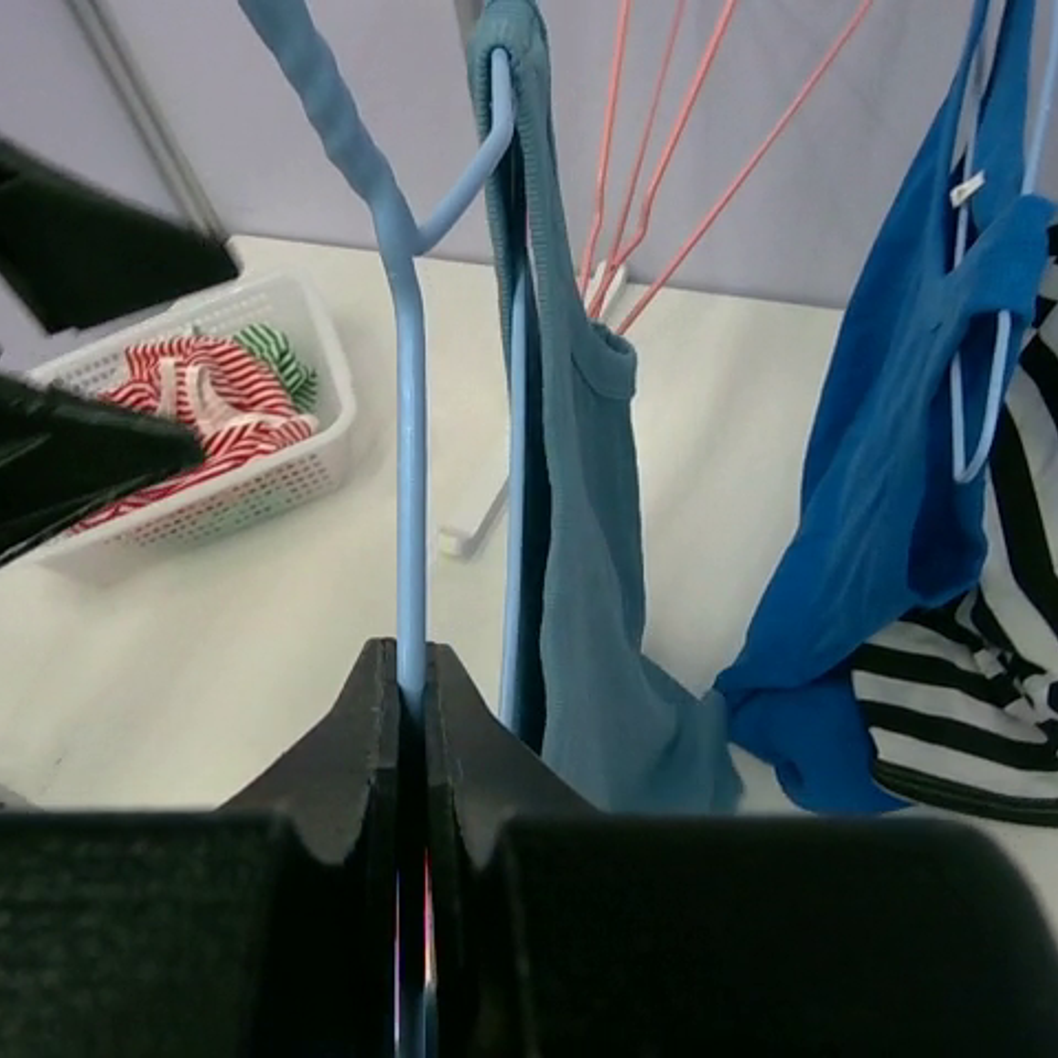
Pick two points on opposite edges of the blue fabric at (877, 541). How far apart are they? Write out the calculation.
True size ≈ 40.5 cm
Edges: (790, 793), (1024, 118)
Apparent size = √((1024 − 790)² + (793 − 118)²) = 714 px
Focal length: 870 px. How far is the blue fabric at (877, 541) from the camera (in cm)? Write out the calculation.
Distance from the camera = focal length × true size ÷ apparent size = 870 × 40.5 ÷ 714 = 49.3 cm
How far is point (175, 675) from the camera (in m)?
0.75
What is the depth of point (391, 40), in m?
0.79
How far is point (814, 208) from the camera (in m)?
0.73
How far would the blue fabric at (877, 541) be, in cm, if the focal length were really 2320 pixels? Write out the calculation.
Distance from the camera = focal length × true size ÷ apparent size = 2320 × 40.5 ÷ 714 = 131.6 cm
